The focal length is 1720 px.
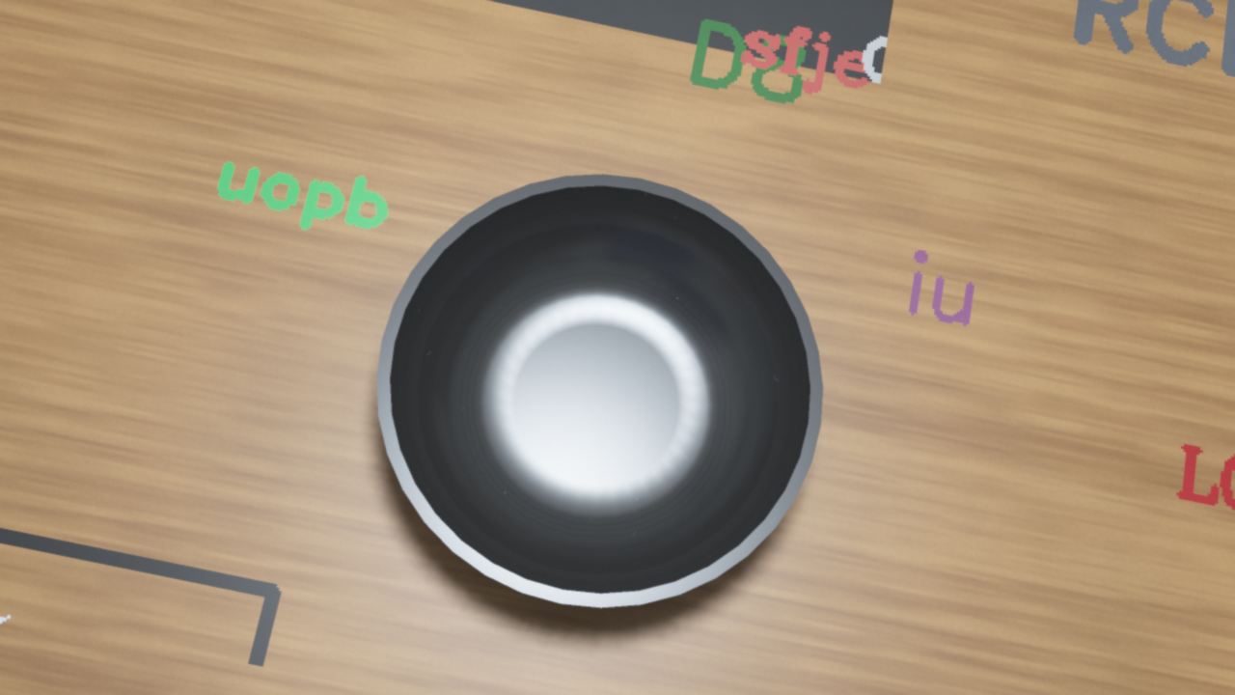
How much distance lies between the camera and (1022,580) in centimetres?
41.8

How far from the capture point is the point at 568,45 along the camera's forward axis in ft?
1.471

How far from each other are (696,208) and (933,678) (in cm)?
12.6

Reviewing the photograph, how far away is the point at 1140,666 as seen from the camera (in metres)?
0.415

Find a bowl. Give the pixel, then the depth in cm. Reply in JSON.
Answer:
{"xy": [599, 390], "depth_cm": 41.9}

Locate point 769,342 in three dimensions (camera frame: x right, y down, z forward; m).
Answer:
(0.037, -0.001, 0.415)

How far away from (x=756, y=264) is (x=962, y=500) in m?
0.078

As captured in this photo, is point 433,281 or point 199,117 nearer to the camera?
point 433,281

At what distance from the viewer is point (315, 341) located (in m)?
0.421

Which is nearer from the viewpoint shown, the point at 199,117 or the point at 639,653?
the point at 639,653

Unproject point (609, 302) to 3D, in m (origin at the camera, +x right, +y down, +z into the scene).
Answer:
(-0.002, -0.011, 0.425)

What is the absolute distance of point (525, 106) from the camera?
0.443 m

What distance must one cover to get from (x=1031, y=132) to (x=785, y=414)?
0.357 ft

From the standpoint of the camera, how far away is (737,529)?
1.306 ft

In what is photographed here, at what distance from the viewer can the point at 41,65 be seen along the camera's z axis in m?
0.435

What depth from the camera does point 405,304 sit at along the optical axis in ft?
1.314

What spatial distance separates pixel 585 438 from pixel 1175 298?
157mm
